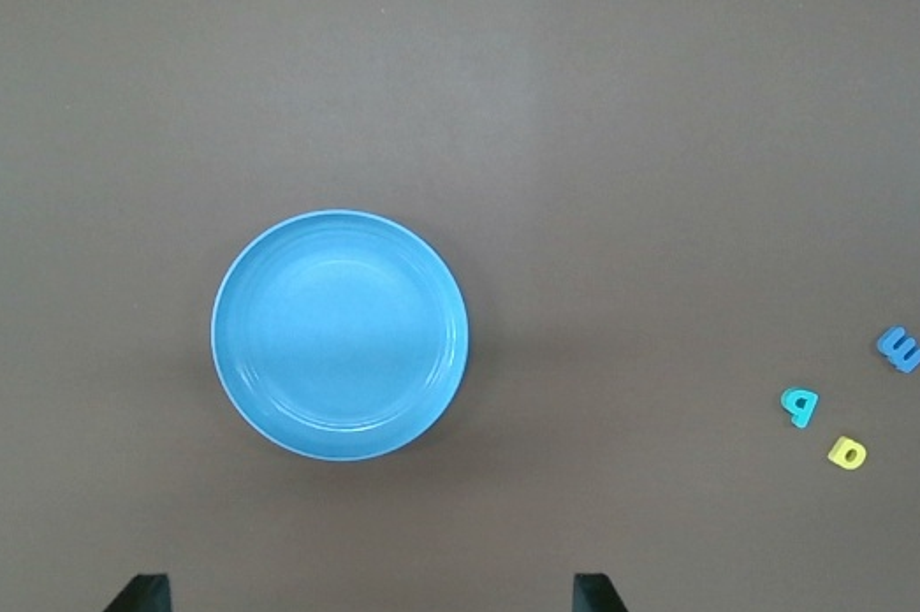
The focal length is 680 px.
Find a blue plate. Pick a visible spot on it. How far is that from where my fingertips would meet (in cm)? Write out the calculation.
Where the fingertips would meet: pixel (374, 588), depth ≈ 16.4 cm
Blue plate: pixel (340, 336), depth ≈ 54.3 cm
Ahead = object depth - fingertip depth = 54.3 - 16.4 = 37.9 cm
Right of the fingertips ≈ -5.1 cm
Down from the fingertips ≈ -5.8 cm
Total distance = √(ahead² + right² + down²) = √(37.9² + (-5.1)² + (-5.8)²) = 38.7 cm
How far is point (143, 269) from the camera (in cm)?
53.5
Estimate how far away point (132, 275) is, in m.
0.535
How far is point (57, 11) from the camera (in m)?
0.499
